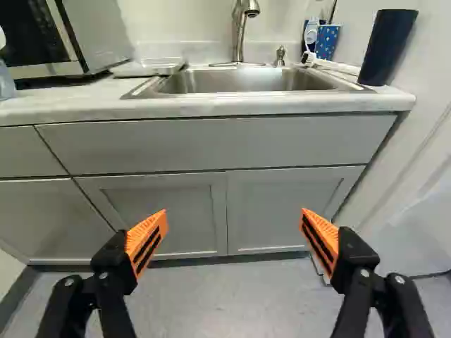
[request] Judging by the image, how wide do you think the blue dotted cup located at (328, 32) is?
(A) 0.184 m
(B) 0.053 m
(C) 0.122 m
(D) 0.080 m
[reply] D
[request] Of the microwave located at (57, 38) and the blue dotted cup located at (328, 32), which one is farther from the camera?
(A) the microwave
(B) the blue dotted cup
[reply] B
